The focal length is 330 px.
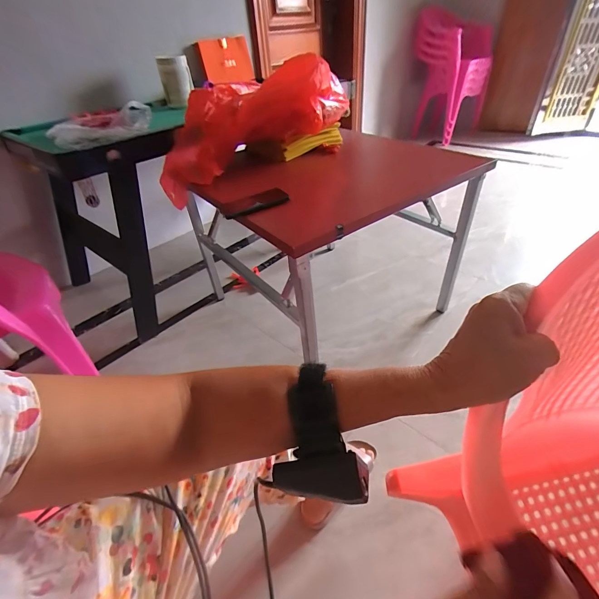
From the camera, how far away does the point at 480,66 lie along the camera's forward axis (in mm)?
2197

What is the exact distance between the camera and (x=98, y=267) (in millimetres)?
1445

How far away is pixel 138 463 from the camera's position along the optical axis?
22.9 centimetres

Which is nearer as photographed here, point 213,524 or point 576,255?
point 576,255

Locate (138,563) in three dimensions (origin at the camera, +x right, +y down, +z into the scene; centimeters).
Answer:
(-17.3, 28.5, 35.8)

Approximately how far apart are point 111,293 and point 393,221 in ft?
4.525

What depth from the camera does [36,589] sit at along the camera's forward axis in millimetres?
201

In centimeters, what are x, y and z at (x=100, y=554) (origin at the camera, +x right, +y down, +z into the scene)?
(-20.5, 26.1, 34.1)

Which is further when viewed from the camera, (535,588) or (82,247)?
(82,247)

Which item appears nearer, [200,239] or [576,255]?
[576,255]

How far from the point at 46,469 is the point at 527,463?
1.795 ft

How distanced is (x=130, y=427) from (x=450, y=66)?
2.670m

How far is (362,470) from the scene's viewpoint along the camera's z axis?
0.802 feet

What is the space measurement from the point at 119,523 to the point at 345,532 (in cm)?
53.0

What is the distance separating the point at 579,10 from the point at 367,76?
1.206m

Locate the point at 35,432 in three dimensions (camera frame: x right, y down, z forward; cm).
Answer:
(-15.0, 7.6, 18.9)

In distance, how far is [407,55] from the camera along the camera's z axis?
2.154 m

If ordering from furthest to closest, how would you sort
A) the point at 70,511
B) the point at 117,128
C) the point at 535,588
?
the point at 117,128
the point at 70,511
the point at 535,588

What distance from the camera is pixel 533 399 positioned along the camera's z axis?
42.0cm

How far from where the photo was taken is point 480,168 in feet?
2.805

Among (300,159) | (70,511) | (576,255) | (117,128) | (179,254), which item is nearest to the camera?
(576,255)

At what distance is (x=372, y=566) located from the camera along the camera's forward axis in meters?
0.669

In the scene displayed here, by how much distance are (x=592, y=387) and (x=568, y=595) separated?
1.125 ft
